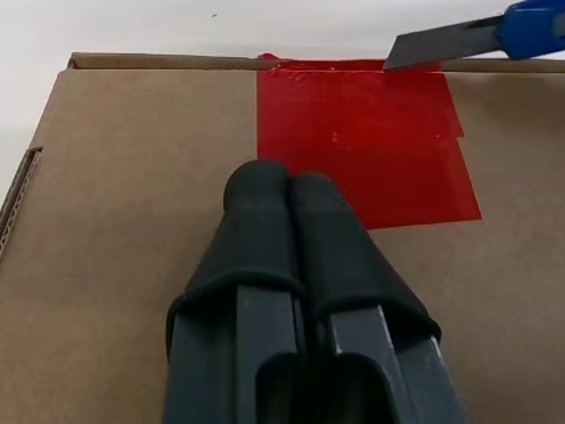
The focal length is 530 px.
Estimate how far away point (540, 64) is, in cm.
13.8
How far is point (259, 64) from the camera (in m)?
0.144
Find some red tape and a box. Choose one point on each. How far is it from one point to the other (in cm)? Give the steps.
Red tape: pixel (362, 124), depth ≈ 12.9 cm
Box: pixel (525, 170), depth ≈ 11.8 cm
Difference across the image ≈ 3.7 cm
Depth difference = 12.9 − 11.8 = 1.1 cm
Distance = √(difference across the image² + depth difference²) = √(3.7² + 1.1²) = 3.9 cm
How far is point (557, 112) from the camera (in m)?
0.129
